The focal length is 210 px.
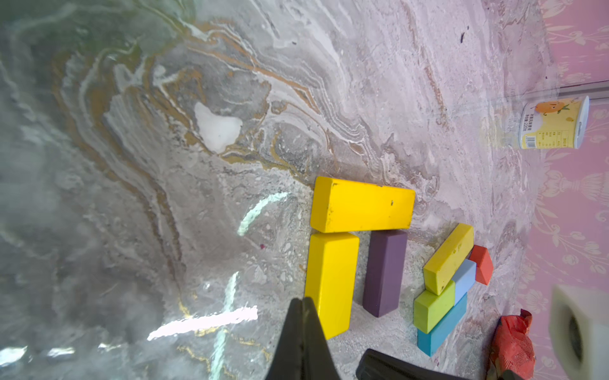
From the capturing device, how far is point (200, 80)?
3.58 inches

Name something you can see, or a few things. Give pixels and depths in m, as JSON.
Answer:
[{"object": "teal block", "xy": [442, 324], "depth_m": 0.233}]

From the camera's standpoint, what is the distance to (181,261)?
0.313 feet

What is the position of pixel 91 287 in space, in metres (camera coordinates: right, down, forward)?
(-0.078, 0.035, 0.079)

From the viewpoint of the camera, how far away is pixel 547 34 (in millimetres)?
386

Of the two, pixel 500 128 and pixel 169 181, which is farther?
pixel 500 128

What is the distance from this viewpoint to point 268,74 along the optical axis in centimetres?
10.7

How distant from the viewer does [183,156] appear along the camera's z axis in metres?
0.091

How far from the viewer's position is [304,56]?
0.385 ft

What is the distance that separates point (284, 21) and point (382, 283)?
171 millimetres

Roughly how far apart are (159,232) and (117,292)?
0.025 meters

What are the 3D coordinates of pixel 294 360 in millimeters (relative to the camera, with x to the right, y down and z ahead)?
(-2, 48, 62)

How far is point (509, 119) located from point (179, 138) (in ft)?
1.466

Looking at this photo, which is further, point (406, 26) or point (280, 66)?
point (406, 26)

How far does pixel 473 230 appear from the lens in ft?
0.838

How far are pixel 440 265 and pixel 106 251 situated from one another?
0.862 ft

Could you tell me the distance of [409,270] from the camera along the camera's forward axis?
21.0cm

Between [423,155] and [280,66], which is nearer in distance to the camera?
[280,66]
